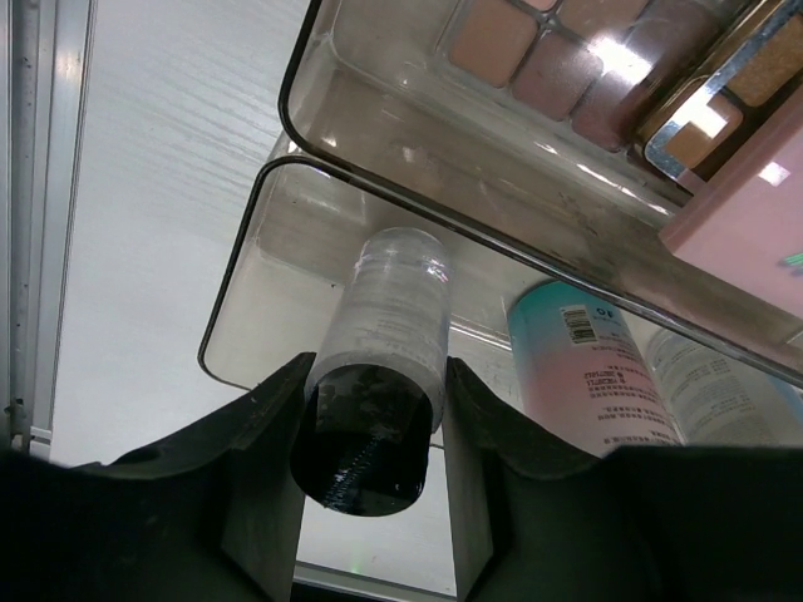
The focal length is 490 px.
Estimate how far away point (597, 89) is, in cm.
13.5
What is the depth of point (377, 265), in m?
0.15
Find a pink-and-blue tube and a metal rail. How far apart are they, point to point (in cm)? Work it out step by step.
Pink-and-blue tube: at (590, 378), depth ≈ 15.3 cm
Metal rail: at (25, 213), depth ≈ 21.3 cm
Difference in the image plane ≈ 23.2 cm
Depth difference = 21.3 - 15.3 = 6.0 cm
Distance = √(difference in the image plane² + depth difference²) = √(23.2² + 6.0²) = 24.0 cm
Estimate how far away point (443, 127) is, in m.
0.15
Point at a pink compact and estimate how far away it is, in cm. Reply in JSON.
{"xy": [753, 240], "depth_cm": 13.2}
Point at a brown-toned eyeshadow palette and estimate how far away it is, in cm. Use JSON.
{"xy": [552, 64], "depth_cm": 13.1}
